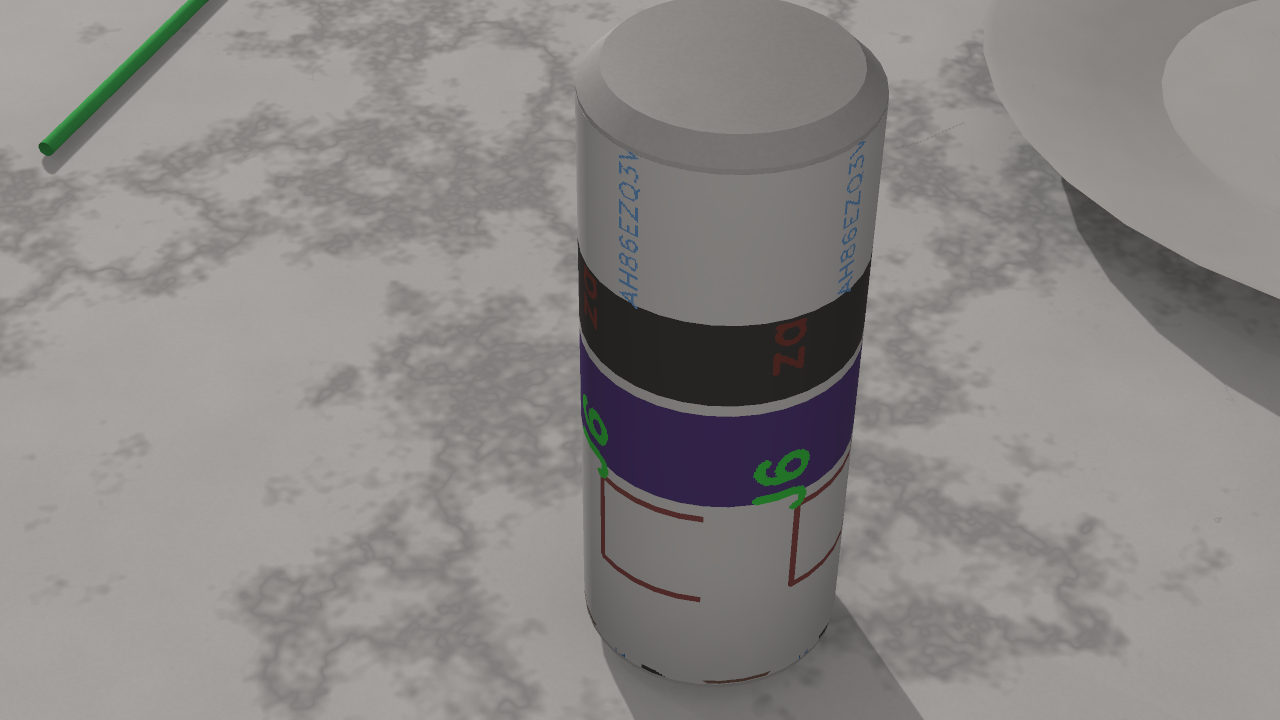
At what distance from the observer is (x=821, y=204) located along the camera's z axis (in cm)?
30.3

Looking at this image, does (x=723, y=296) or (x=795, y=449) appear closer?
(x=723, y=296)

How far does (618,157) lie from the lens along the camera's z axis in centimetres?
30.2

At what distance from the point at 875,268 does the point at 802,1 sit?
5.59 inches

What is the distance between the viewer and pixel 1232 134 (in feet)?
1.744

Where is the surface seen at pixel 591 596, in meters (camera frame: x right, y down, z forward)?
(-0.010, 0.049, 0.382)

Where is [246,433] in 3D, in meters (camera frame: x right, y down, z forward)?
(-0.093, 0.017, 0.438)

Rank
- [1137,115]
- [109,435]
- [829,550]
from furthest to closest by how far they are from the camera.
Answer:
[1137,115] → [109,435] → [829,550]

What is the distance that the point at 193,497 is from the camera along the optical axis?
0.421 meters

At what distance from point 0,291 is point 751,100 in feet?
0.840

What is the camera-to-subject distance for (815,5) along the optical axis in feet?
1.952

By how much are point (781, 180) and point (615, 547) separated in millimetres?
96

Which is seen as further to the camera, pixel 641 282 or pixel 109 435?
pixel 109 435

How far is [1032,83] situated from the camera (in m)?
0.528

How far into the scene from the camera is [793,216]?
0.989ft

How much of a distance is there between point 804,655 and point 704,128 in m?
0.132

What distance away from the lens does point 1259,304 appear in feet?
1.568
